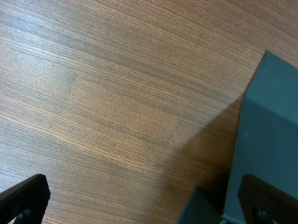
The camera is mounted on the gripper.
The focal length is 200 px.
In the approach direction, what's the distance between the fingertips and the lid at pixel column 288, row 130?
21.4 cm

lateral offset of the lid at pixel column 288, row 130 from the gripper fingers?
right by 23.7 cm

